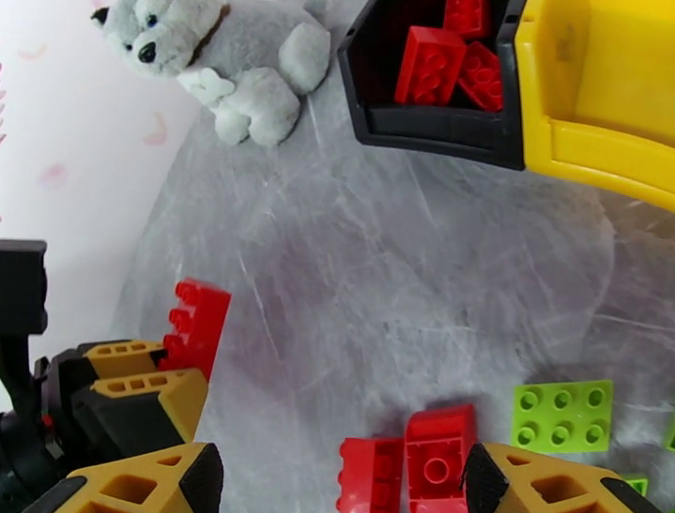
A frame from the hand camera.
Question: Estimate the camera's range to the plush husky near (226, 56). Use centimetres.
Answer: approx. 29.9 centimetres

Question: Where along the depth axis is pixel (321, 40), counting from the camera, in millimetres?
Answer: approx. 343 millimetres

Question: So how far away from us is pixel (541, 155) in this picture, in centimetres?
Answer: approx. 16.6 centimetres

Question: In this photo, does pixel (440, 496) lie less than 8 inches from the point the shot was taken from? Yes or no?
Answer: yes

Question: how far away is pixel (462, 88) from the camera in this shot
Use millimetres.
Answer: approx. 225 millimetres

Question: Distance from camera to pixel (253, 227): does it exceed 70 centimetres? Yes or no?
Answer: no

